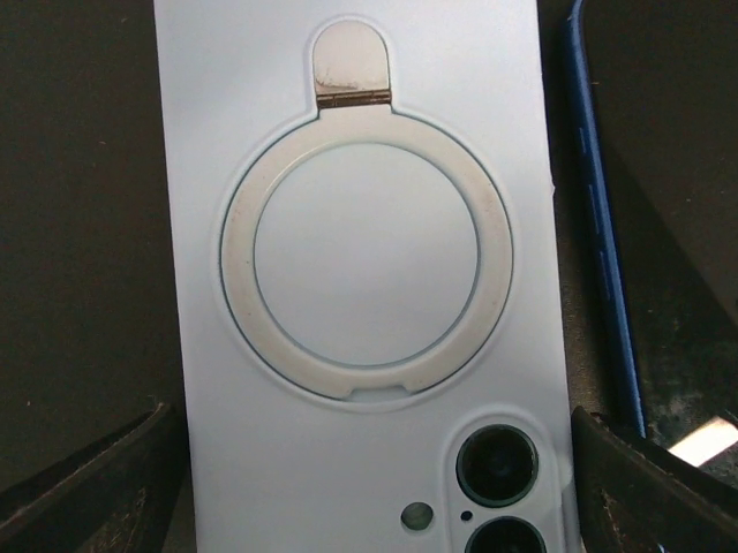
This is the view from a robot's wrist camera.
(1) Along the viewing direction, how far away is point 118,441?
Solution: Maybe 7.8 centimeters.
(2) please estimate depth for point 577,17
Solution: I'd estimate 9.1 centimeters.
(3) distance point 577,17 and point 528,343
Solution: Looks like 6.6 centimeters.
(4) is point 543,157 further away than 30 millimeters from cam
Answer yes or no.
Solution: yes
